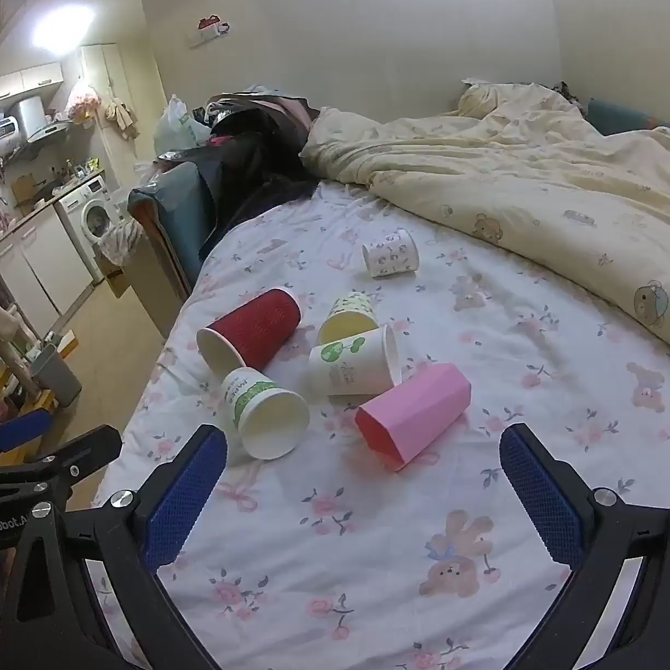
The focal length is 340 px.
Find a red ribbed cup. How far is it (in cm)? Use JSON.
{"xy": [251, 335], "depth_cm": 35.7}
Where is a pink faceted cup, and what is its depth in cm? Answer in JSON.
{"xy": [410, 413], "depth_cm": 25.7}
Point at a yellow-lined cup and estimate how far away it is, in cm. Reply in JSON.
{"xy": [350, 317], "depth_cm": 34.5}
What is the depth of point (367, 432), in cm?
28.6
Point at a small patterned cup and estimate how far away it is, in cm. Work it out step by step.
Position in the image: (390, 254)
Edge pixels: (365, 264), (416, 247)
Size in the image = √((416 − 365)² + (264 − 247)²) = 54 px
Physical size ≈ 7.8 cm
Distance = focal length × physical size / size in the image = 340 × 7.8 / 54 = 49.1 cm
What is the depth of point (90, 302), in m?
1.84
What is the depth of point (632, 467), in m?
0.21
